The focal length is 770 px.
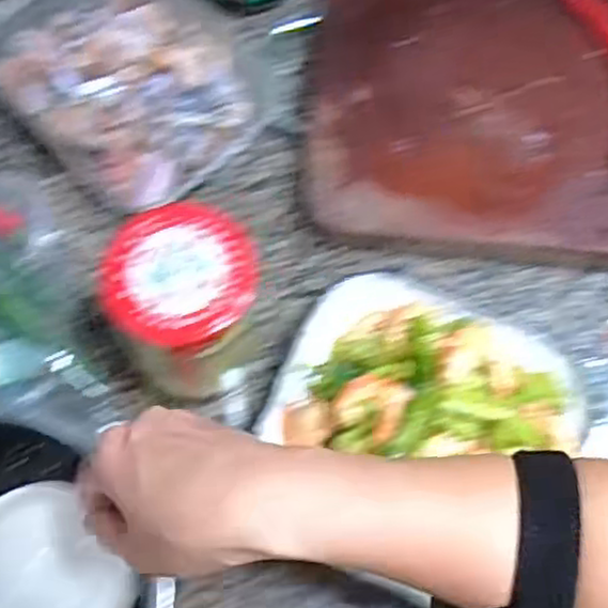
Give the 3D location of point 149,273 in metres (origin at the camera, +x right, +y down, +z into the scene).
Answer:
(-0.086, -0.016, 0.423)

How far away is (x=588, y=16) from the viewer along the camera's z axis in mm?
633

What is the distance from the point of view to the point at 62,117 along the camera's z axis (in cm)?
54.7

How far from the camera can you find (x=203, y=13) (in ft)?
2.097

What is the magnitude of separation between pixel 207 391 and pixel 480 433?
181 millimetres

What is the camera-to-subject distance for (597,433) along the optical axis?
1.843 ft

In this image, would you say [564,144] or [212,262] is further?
[564,144]

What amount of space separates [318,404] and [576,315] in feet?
0.683

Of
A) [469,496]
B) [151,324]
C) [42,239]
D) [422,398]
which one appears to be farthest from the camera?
[42,239]

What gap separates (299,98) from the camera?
0.629m

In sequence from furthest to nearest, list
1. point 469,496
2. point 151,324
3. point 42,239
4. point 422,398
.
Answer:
point 42,239, point 422,398, point 151,324, point 469,496

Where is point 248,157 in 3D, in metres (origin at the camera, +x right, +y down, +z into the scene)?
(-0.043, -0.109, 0.595)

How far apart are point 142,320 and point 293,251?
196 mm

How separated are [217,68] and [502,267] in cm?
25.7

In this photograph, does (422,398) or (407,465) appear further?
(422,398)

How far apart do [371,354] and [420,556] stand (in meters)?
0.239

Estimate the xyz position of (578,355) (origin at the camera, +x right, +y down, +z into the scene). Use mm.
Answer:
(196, 39, 567)

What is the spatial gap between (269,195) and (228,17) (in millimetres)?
155

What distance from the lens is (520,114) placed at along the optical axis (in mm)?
604

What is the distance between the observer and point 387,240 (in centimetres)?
58.3

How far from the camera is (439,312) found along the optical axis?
1.766 ft

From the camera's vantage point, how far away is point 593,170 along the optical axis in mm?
586

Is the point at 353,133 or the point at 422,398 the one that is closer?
the point at 422,398
